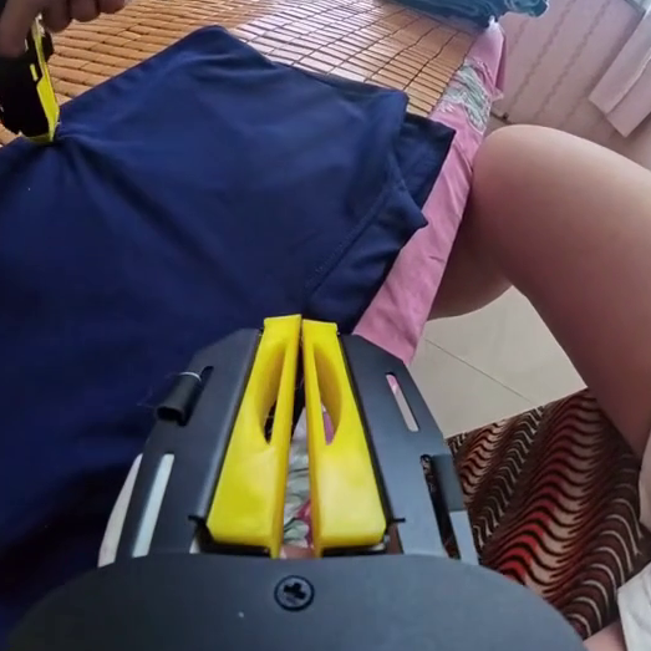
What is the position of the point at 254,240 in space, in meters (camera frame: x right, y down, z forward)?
(-0.044, -0.053, 0.211)

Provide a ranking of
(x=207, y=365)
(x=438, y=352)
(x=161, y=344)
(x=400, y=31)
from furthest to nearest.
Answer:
(x=438, y=352)
(x=400, y=31)
(x=161, y=344)
(x=207, y=365)

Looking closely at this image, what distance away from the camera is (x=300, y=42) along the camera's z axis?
386mm

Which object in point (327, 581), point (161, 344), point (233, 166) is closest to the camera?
point (327, 581)

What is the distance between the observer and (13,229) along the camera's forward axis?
0.177m

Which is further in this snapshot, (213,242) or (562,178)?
(562,178)

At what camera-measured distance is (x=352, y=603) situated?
0.045 m

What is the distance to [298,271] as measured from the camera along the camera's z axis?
0.207 metres

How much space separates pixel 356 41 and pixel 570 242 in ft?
1.373

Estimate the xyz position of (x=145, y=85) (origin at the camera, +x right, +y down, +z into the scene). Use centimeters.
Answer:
(-18.1, -24.4, 27.5)

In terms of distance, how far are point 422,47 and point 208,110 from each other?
428 mm

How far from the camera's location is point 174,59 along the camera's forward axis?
0.983ft

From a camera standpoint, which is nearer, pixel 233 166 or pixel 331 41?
pixel 233 166

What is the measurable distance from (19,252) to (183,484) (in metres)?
0.215

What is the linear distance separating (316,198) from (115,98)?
0.783 feet

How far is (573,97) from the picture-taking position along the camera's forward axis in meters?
1.270

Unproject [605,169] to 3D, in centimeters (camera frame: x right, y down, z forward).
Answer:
(26.0, -14.0, 24.4)

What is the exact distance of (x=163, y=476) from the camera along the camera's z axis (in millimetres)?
66

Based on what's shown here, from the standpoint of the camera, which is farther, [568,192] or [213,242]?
[568,192]

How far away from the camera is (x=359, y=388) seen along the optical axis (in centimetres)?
9.3

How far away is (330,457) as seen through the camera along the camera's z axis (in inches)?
3.00

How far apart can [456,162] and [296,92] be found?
0.597 feet

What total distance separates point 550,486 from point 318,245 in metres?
0.338
